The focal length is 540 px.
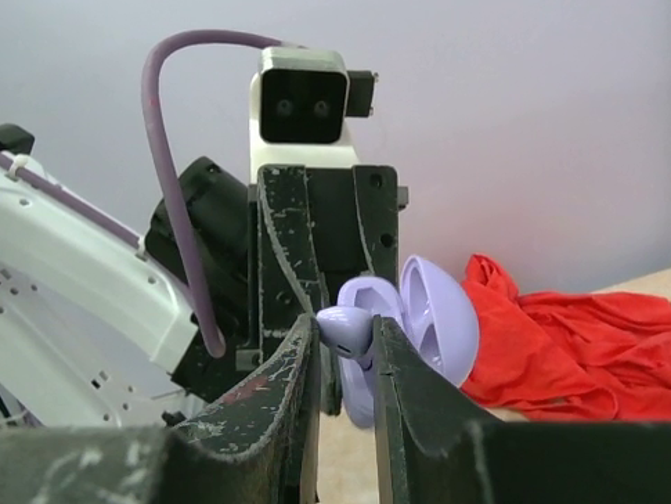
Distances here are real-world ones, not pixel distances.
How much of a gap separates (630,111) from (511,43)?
0.697 ft

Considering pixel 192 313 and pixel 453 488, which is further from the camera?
pixel 192 313

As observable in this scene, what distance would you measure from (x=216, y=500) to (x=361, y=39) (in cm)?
67.9

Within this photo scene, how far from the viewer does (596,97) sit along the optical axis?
28.86 inches

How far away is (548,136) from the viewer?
74.0 centimetres

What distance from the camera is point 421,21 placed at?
66.6 centimetres

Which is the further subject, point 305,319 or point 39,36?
point 39,36

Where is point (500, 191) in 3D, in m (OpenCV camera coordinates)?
(0.233, -0.085, 0.755)

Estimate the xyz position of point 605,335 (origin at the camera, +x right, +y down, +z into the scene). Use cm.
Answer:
(31.8, 9.9, 61.9)

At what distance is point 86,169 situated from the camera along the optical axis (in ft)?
2.189

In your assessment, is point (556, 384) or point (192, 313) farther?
point (556, 384)

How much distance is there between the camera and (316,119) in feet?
0.871

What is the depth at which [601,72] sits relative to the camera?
2.371ft

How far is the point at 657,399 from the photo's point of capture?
0.532 m

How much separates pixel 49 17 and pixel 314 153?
500mm

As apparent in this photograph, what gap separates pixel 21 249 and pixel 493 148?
1.902 ft

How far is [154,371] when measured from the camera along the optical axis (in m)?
0.775

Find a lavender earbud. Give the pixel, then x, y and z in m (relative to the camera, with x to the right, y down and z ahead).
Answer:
(347, 324), at (0.003, 0.019, 0.140)
